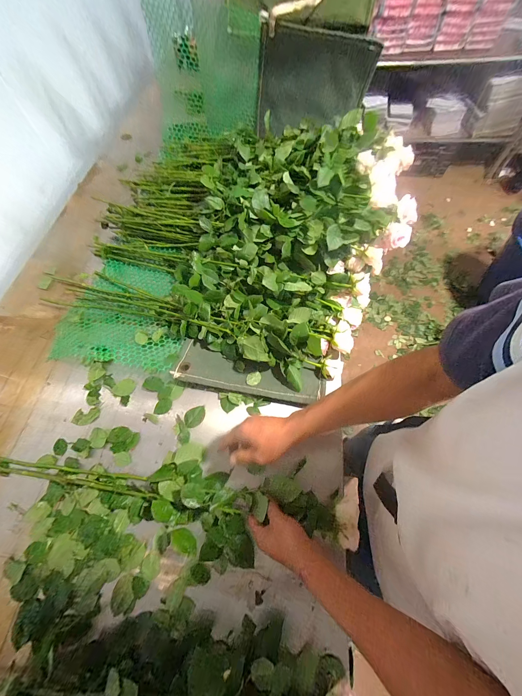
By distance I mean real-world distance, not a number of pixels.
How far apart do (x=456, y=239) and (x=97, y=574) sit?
2296 mm

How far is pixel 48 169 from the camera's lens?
0.987m

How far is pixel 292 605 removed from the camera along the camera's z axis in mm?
429

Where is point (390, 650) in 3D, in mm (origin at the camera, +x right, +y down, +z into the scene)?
(142, 333, 285)

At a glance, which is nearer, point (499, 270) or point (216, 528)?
point (216, 528)

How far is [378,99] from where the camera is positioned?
1.687m

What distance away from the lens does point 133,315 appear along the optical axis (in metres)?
0.694

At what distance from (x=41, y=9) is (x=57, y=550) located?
1828 millimetres

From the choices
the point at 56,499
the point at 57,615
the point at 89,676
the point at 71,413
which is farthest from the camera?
the point at 71,413

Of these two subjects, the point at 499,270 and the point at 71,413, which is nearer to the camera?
the point at 71,413

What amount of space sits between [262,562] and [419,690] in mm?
257

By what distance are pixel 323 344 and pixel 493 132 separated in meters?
2.260

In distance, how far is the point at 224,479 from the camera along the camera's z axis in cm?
50.9

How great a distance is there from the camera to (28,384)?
623 millimetres

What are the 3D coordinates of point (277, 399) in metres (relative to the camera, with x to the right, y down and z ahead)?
(0.036, 0.112, 0.569)

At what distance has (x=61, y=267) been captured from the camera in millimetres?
779

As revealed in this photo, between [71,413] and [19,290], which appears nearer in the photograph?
[71,413]

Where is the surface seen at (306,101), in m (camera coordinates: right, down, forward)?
(0.149, -0.814, 0.858)

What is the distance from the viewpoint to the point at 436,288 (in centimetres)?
155.2

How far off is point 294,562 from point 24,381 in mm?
707

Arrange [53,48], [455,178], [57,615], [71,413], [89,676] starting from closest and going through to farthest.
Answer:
[89,676] → [57,615] → [71,413] → [53,48] → [455,178]

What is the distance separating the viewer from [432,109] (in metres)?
1.691

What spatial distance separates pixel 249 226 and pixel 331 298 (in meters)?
0.297
